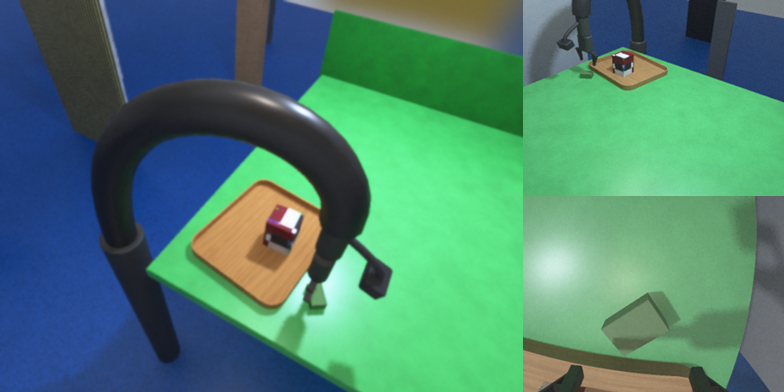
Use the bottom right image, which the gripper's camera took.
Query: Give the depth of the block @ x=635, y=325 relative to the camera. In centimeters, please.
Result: About 13.4 cm.
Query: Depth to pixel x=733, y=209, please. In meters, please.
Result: About 0.134 m.
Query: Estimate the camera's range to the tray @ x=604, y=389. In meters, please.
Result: About 0.173 m.
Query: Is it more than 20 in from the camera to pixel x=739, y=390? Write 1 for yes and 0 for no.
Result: 1
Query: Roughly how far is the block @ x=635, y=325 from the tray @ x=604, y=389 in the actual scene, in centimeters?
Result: About 10.2 cm.
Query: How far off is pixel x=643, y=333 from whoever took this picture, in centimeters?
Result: About 13.6 cm.
